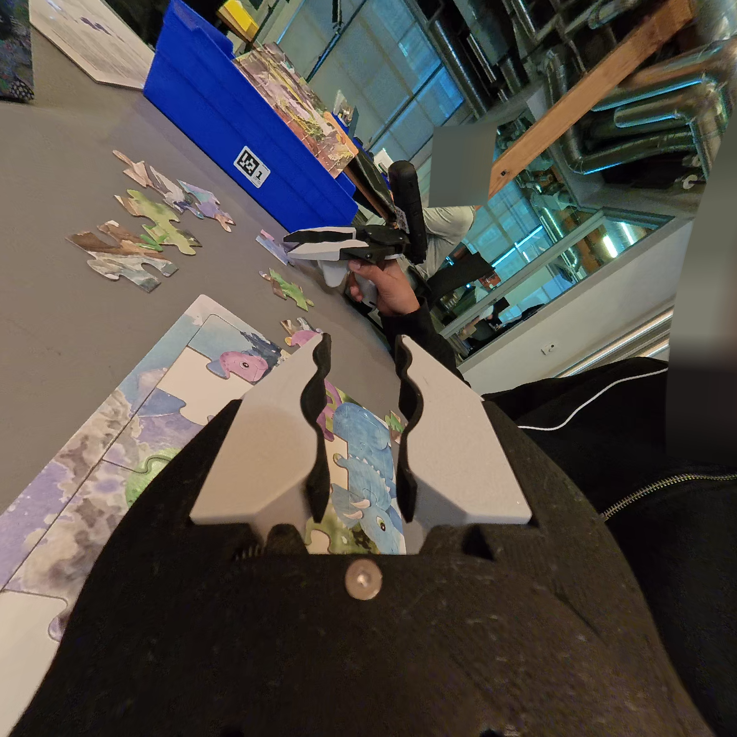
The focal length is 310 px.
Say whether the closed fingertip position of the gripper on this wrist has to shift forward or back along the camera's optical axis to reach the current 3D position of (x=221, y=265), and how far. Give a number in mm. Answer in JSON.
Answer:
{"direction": "forward", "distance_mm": 129}

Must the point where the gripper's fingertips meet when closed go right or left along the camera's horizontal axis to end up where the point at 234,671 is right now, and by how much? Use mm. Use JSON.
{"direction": "left", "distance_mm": 18}

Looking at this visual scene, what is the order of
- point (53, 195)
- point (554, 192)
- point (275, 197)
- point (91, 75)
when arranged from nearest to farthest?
point (53, 195)
point (91, 75)
point (275, 197)
point (554, 192)

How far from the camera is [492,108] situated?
178.49 inches

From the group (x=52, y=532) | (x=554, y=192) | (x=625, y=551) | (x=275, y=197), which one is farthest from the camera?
(x=554, y=192)

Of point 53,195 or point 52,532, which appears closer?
point 52,532

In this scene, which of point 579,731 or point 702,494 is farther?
point 702,494

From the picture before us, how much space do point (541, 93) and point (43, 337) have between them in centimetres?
464.5

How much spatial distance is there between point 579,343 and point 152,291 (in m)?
3.597

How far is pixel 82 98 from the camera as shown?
0.272 metres

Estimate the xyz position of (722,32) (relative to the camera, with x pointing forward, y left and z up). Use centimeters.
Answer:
(173.6, -199.0, 188.5)

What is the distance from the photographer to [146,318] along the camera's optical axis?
0.613 ft

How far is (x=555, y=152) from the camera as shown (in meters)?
3.434

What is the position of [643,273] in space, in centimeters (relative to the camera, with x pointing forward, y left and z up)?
(267.9, -238.6, 82.0)

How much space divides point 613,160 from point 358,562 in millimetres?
4123

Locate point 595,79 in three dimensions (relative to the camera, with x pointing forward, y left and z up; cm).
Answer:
(219.1, -161.1, 204.6)

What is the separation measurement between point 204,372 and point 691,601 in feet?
1.113

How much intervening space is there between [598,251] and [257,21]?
5430 mm

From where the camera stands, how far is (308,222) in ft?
1.516

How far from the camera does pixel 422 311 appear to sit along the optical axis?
0.470 metres

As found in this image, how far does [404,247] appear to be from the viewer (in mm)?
417

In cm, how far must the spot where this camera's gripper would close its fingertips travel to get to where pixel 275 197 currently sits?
39.2

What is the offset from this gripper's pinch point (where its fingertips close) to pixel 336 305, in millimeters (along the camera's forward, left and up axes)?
(285, 46, 74)

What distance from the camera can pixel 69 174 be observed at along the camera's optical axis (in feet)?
0.684

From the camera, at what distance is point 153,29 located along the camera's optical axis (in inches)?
57.06

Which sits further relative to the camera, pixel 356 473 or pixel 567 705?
pixel 356 473

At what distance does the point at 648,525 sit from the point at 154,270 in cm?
41.0
